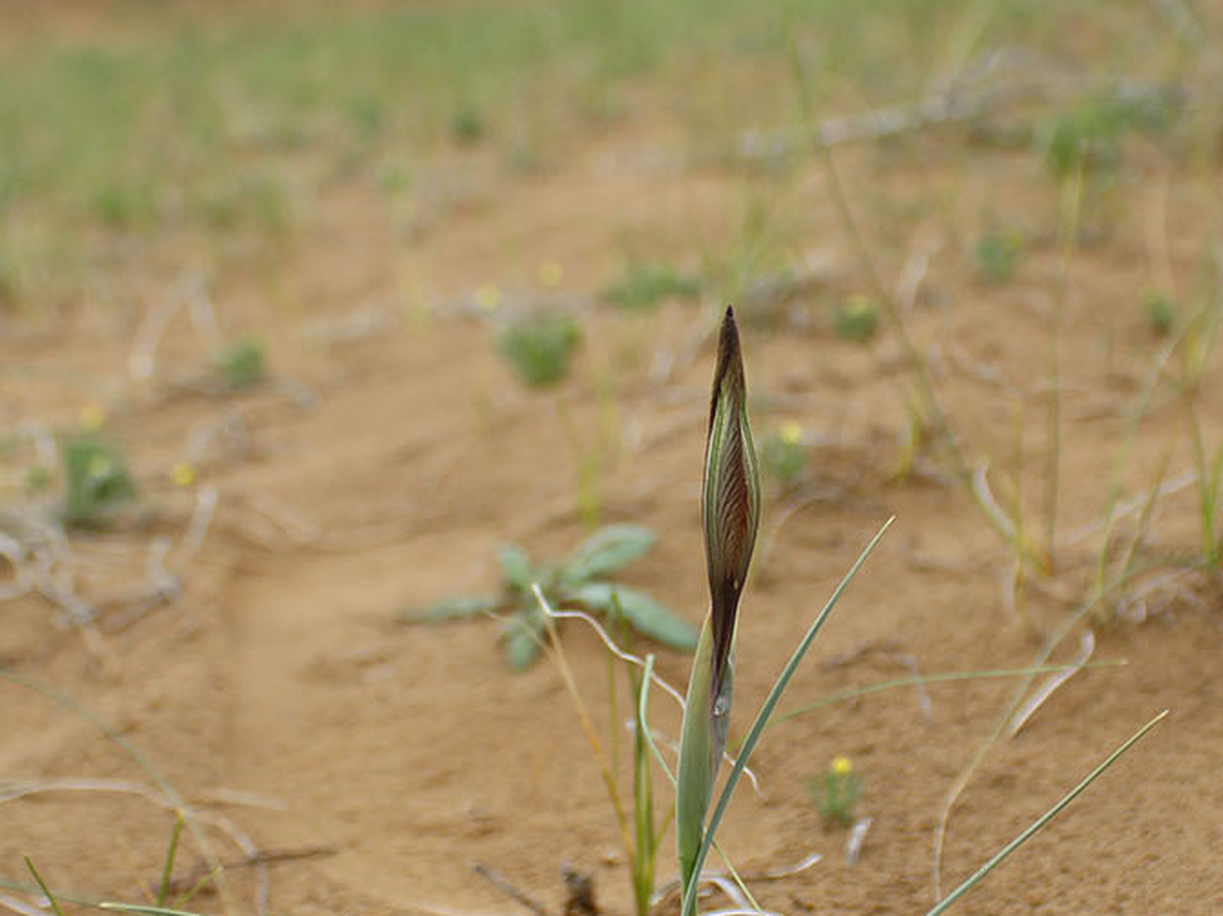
length estimate for the striped flower bud at (729, 504)	2.2 in.
width (the striped flower bud at (729, 504))	0.3 in.
